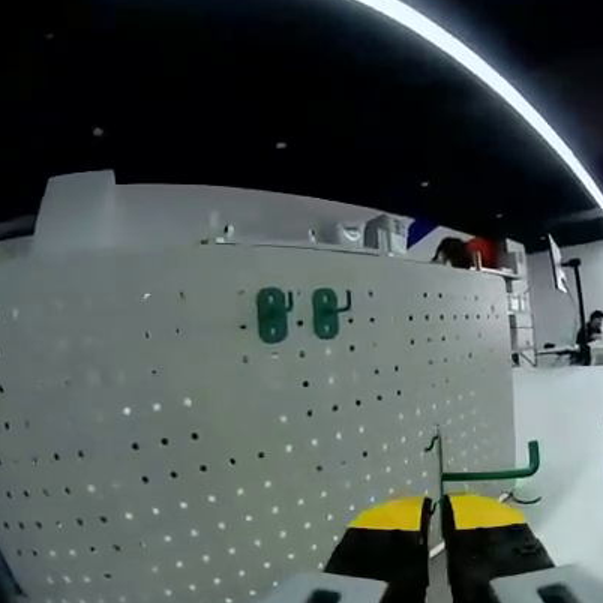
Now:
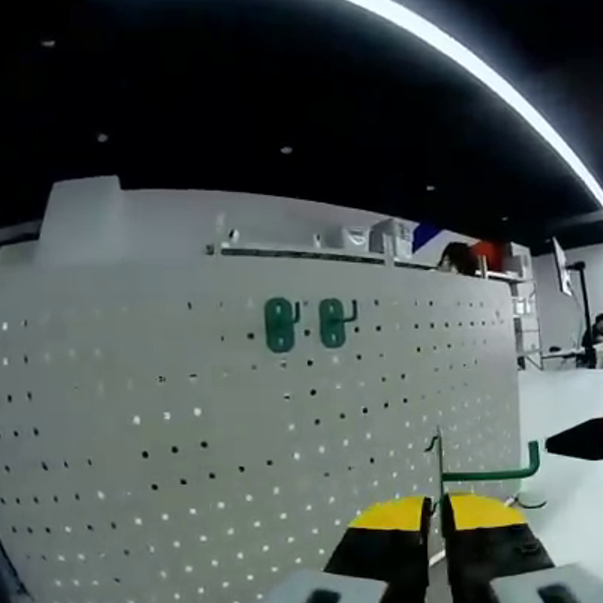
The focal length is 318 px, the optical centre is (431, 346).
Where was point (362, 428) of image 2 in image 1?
[355, 421]
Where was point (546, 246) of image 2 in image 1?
[541, 244]
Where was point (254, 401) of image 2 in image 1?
[245, 392]
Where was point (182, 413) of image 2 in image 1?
[172, 404]
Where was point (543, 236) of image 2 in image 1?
[538, 233]
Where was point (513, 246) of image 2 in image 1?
[508, 243]
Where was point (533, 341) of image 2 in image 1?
[527, 337]
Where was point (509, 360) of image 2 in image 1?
[504, 355]
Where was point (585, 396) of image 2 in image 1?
[581, 393]
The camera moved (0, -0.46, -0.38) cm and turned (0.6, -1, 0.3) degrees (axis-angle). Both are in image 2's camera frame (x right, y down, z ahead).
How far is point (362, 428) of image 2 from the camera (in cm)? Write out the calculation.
Same point in image 1: (355, 421)
Lens distortion: small
With the camera's turn undone = (355, 421) rotated by (-0.6, 1, -0.3) degrees = (361, 425)
Shift in y = 425 - 428 = -3 px, too small to triangulate
Estimated depth ≈ 29.2 cm
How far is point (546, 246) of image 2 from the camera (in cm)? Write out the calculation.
Same point in image 1: (541, 244)
Lens distortion: too large to triangulate
Estimated depth ≈ 503.1 cm
